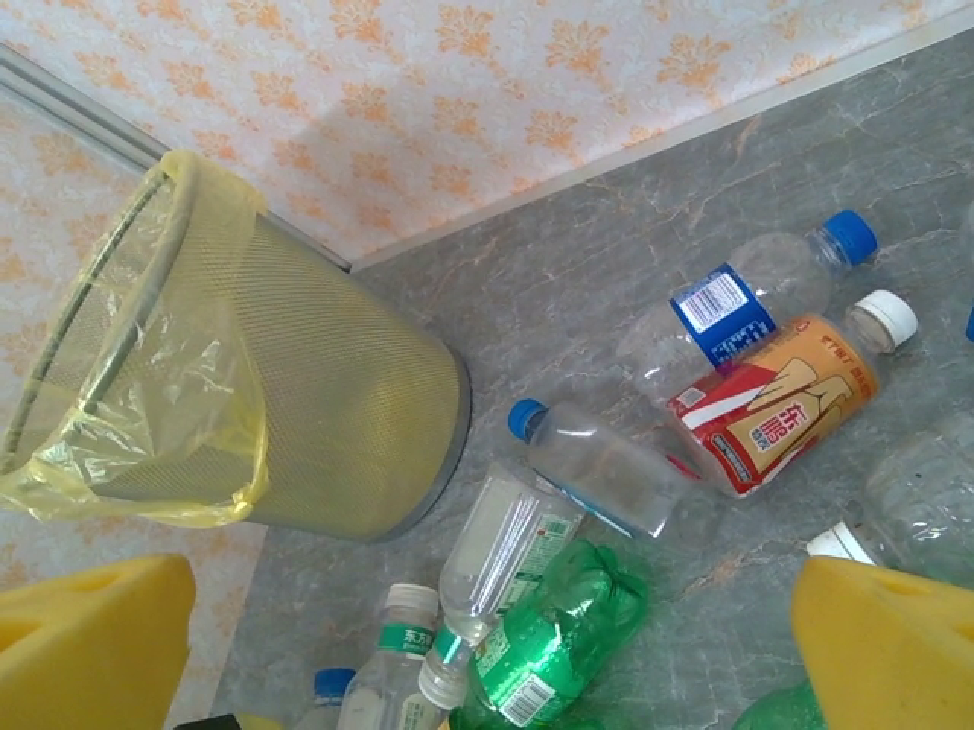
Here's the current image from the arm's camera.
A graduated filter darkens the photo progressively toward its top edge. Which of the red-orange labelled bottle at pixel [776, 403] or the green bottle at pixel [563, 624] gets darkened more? the red-orange labelled bottle
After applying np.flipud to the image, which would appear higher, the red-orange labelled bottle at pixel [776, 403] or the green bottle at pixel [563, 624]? the green bottle
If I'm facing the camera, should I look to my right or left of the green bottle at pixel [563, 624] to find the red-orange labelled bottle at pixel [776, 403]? left
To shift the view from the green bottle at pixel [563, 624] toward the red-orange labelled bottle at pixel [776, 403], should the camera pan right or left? right
